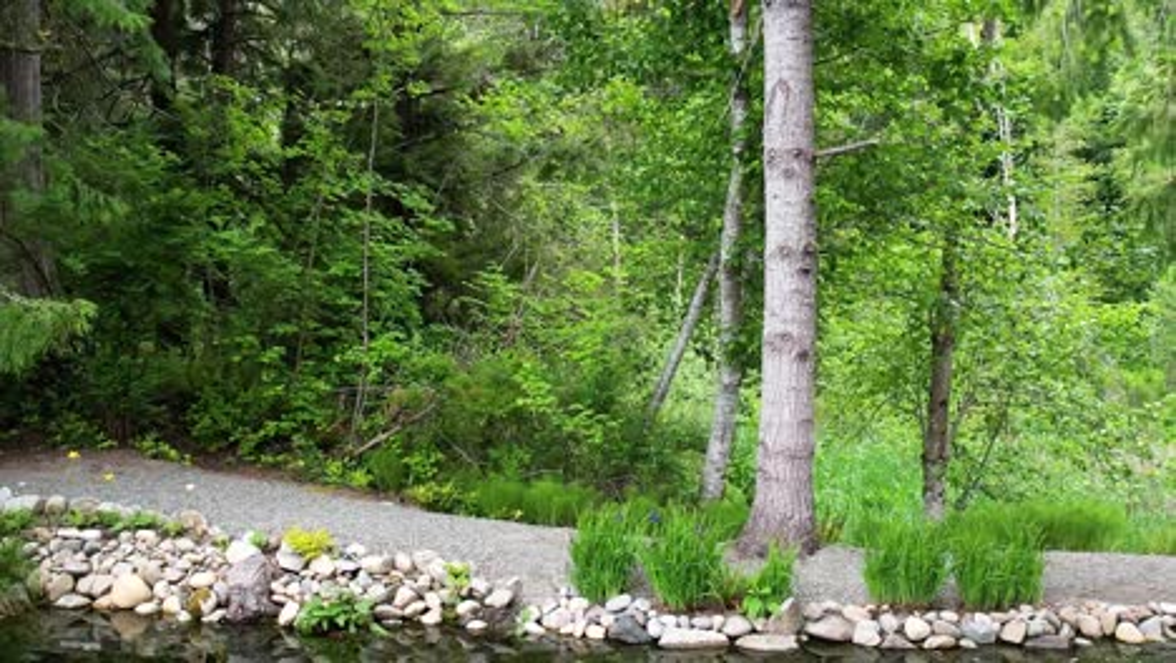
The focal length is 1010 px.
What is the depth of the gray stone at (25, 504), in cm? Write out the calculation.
Endpoints: (0, 503), (44, 502)
Real size ~ 27.4 cm
Apparent size = sqrt((44 - 0)**2 + (503 - 502)**2) = 44 px
Depth = focal length * real size / apparent size = 1010 * 27.4 / 44 = 629.0 cm
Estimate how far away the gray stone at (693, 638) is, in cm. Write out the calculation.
Endpoints: (658, 639), (728, 639)
Real size ~ 35.5 cm
Apparent size = 728 - 658 = 70 px
Depth = focal length * real size / apparent size = 1010 * 35.5 / 70 = 512.2 cm
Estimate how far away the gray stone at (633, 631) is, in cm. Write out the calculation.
Endpoints: (606, 632), (660, 632)
Real size ~ 27.4 cm
Apparent size = 660 - 606 = 54 px
Depth = focal length * real size / apparent size = 1010 * 27.4 / 54 = 512.5 cm
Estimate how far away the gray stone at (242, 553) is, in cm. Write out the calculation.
Endpoints: (226, 561), (258, 547)
Real size ~ 19.7 cm
Apparent size = sqrt((258 - 226)**2 + (561 - 547)**2) = 35 px
Depth = focal length * real size / apparent size = 1010 * 19.7 / 35 = 568.5 cm
